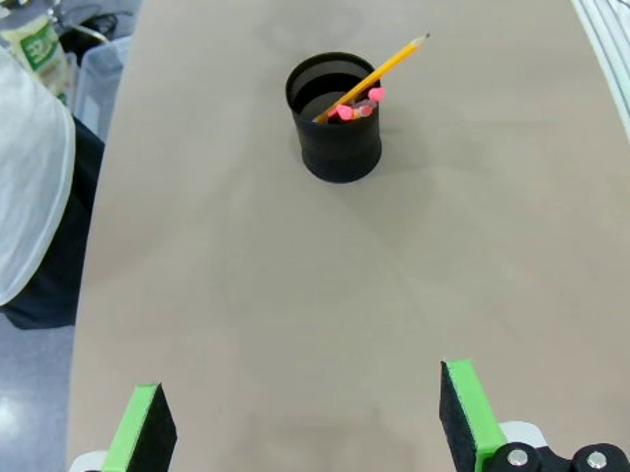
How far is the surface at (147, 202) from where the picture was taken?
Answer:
The camera depth at the surface at (147, 202) is 20.4 inches.
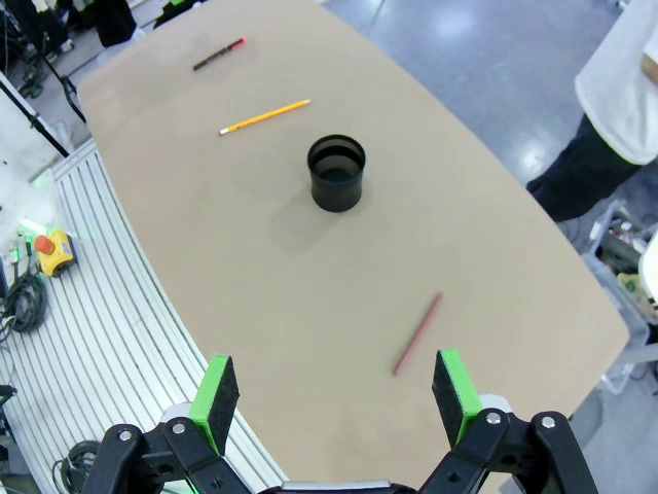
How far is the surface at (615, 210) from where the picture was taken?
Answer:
The camera depth at the surface at (615, 210) is 54.1 inches.
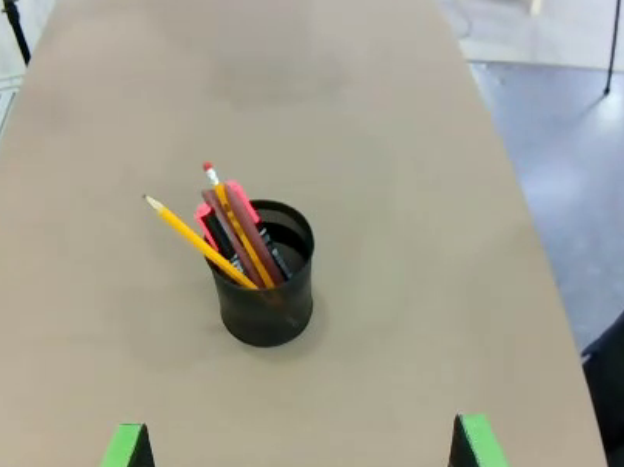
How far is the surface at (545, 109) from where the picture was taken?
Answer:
The camera depth at the surface at (545, 109) is 84.6 inches.
